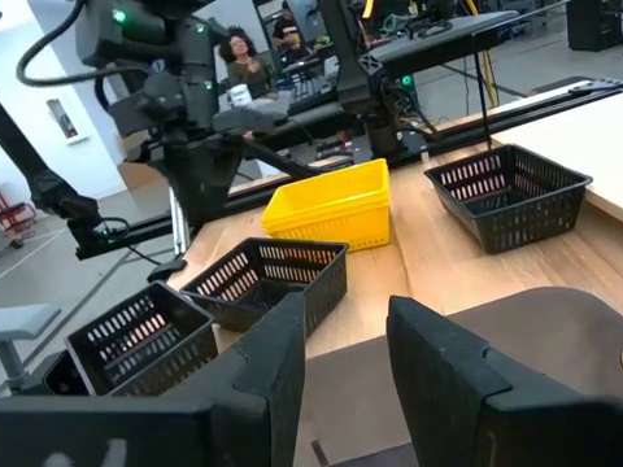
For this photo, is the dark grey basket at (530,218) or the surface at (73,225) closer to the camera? the dark grey basket at (530,218)
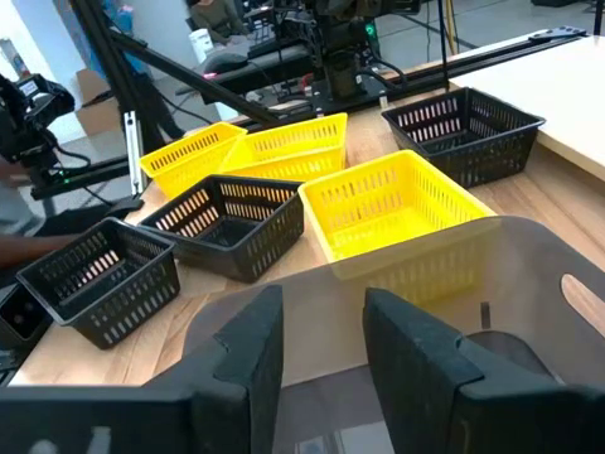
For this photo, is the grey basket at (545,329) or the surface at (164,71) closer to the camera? the grey basket at (545,329)
